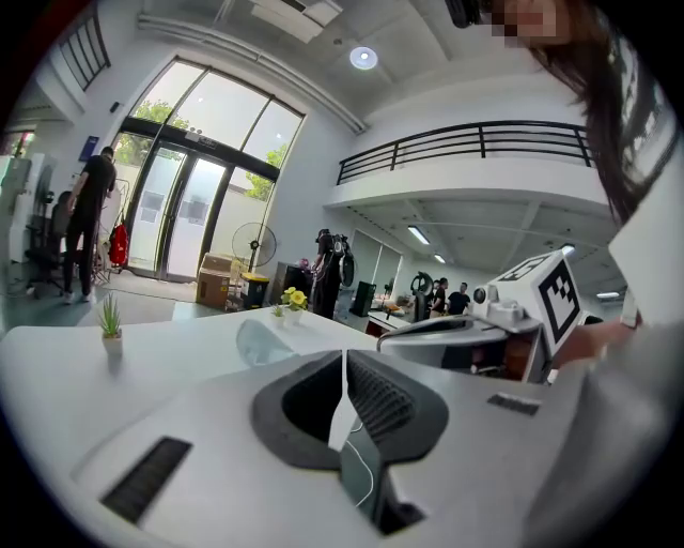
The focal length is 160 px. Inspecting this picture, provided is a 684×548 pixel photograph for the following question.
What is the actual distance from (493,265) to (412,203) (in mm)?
4094

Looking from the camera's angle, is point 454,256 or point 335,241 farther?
point 454,256

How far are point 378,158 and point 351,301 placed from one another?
11.198 feet

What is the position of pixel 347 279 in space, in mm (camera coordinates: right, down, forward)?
(76, 127, 2381)

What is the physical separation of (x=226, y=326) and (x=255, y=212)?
3.15 meters

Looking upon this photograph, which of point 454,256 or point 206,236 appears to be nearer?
point 206,236

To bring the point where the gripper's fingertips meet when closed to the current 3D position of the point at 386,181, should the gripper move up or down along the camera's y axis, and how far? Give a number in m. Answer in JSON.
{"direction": "up", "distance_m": 1.557}

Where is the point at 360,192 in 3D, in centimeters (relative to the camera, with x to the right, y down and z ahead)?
(33.8, -149.5, 284.6)

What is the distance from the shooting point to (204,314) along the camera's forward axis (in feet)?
5.71

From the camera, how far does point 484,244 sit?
11.088 ft

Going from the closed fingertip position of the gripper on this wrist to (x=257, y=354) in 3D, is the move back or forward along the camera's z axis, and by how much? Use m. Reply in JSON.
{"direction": "forward", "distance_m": 0.235}

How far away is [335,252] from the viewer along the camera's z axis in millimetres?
2247

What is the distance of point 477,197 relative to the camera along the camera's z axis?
6.401ft

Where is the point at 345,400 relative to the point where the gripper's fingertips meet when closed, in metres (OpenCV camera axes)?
(-0.001, 0.245, 0.203)

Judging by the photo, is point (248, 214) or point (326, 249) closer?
point (326, 249)

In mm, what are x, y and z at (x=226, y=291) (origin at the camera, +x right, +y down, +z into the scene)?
(-1785, 311, 2142)

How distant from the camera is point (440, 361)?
0.10 m

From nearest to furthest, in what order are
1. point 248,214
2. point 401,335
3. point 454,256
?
point 401,335 < point 248,214 < point 454,256

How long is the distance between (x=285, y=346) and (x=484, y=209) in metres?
3.35

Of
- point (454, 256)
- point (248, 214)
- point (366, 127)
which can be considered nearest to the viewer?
point (248, 214)

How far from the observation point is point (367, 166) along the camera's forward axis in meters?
3.08

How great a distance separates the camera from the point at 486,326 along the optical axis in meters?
0.11

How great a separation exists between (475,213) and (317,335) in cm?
334.5

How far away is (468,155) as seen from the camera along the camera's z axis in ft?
5.33

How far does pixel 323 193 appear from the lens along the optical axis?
3469 mm

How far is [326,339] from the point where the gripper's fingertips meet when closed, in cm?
54.9
